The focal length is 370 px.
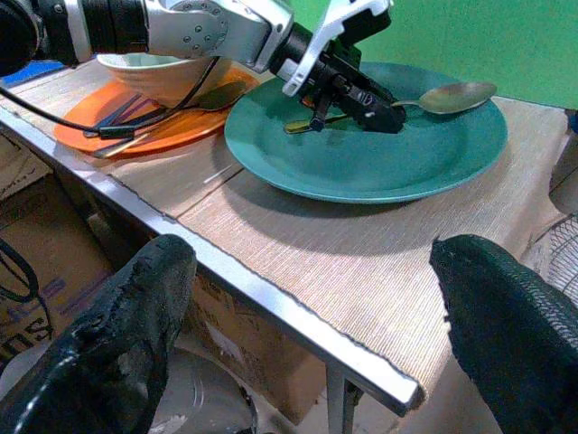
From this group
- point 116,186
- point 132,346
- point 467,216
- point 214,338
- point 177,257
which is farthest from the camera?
point 214,338

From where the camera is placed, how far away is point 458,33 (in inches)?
15.28

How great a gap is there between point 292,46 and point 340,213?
0.478ft

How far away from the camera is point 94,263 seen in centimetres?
90.3

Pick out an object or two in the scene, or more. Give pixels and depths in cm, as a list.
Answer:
- orange tray (163, 126): 38.1 cm
- white bowl (159, 74): 35.8 cm

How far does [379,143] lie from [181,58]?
18.2cm

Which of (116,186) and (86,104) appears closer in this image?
(116,186)

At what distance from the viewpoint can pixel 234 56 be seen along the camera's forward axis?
31.0 centimetres

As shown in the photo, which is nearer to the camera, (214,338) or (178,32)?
(178,32)

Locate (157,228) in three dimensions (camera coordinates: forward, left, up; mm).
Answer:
(285, 101, -12)

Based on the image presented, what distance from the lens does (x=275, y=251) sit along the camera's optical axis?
0.255 m

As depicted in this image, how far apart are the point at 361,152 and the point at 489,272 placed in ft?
0.826

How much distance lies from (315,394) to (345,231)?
0.657 m

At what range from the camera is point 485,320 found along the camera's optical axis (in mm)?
77

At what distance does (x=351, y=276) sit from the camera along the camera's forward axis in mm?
236

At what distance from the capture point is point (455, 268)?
0.089 metres

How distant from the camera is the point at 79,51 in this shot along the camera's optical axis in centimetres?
26.2

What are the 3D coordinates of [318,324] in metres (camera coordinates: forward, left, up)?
(0.213, -0.017, -0.064)
